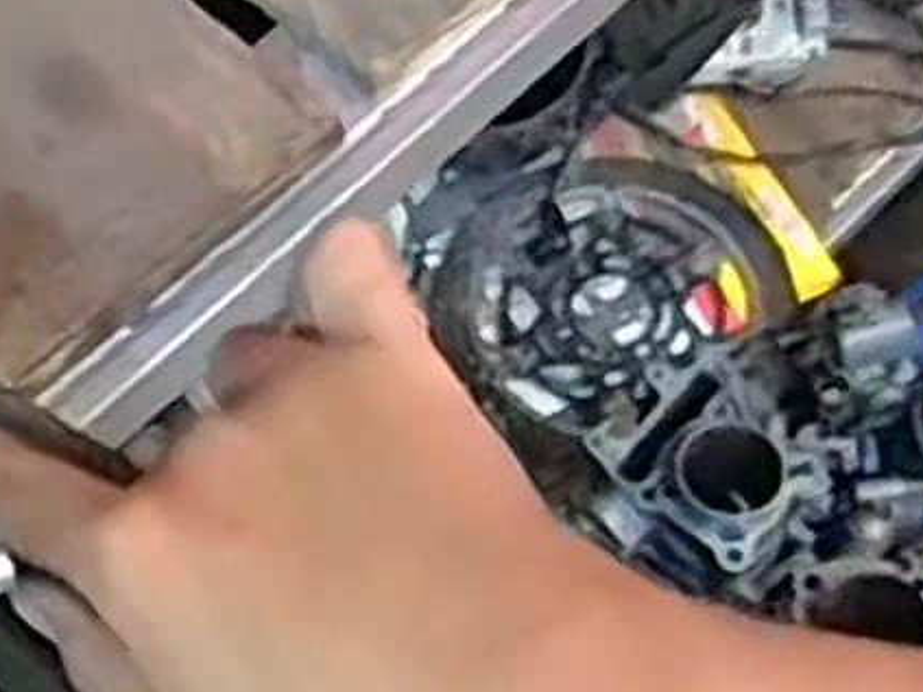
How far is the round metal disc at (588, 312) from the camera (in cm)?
124.5
